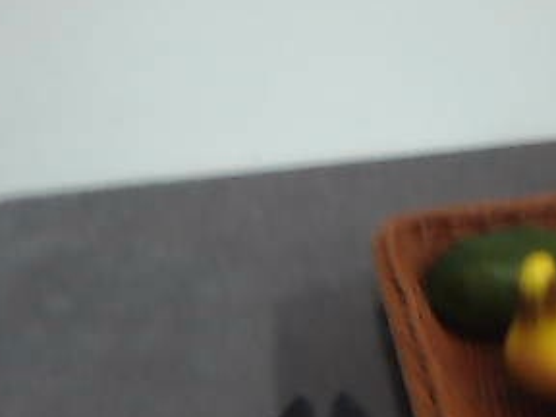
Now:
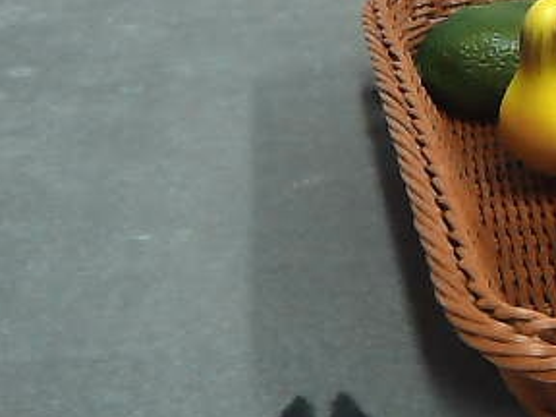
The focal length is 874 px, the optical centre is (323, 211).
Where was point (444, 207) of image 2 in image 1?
out of view
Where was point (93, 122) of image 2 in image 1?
[126, 354]
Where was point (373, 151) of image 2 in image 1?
[389, 375]
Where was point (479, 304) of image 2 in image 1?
out of view
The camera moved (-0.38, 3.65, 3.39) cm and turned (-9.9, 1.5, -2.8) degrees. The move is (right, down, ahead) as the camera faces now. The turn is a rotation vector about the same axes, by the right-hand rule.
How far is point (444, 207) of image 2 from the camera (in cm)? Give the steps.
Same point in image 1: out of view, so can't triangulate
Estimated depth ≈ 27.4 cm
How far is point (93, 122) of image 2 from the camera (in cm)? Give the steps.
Same point in image 1: (126, 354)
Lens distortion: small
Corrected for the turn = (126, 354) rotated by (9.9, -1.5, 2.8) degrees = (101, 192)
Parallax in y = 192 − 122 = 70 px
Pixels from centre = 192 − 211 = -19 px
Depth = (focal length × move down − pixels from centre × move ahead) / parallax = (874 × 3.65 − (-19) × 3.39) / 70 = (3190.1 − (-64.41)) / 70 = 3254.51 / 70 = 46.5 cm
